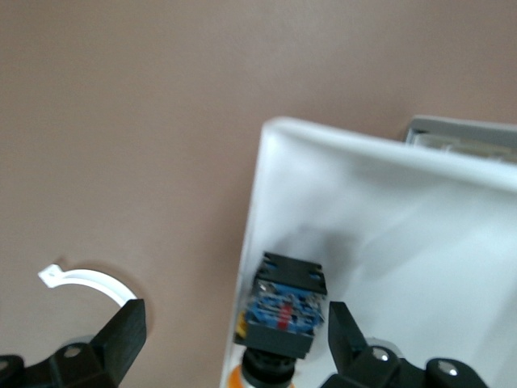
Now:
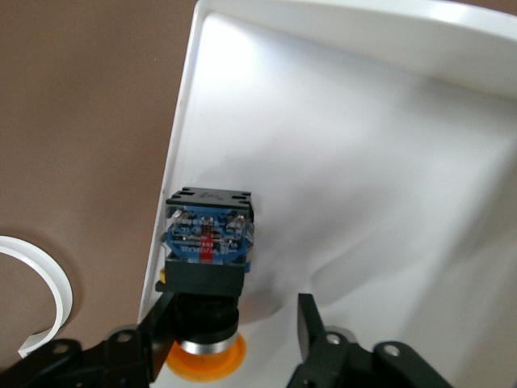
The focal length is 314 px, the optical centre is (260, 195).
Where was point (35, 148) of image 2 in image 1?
[108, 194]
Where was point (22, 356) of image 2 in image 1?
hidden
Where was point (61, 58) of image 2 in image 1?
[126, 115]
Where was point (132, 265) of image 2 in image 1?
[197, 291]
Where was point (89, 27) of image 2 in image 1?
[147, 86]
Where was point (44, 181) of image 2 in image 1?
[118, 222]
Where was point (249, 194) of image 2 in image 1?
[318, 265]
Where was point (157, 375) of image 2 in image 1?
on the gripper
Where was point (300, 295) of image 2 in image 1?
on the gripper
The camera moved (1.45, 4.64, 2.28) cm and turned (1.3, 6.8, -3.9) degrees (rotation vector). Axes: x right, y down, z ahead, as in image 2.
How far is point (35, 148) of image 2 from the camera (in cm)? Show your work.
Same point in image 1: (108, 194)
Lens distortion: small
With the camera's turn undone = (108, 194) rotated by (-1.3, -6.8, 3.9) degrees = (59, 189)
Shift in y = 189 - 148 = 41 px
Pixels from centre = 189 - 195 = -6 px
Depth = (focal length * move down - pixels from centre * move ahead) / shift = (314 * 4.64 - (-6) * 2.28) / 41 = (1456.96 - (-13.68)) / 41 = 1470.64 / 41 = 35.9 cm
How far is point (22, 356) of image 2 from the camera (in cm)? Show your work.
Same point in image 1: hidden, so can't triangulate
Depth: about 42.0 cm
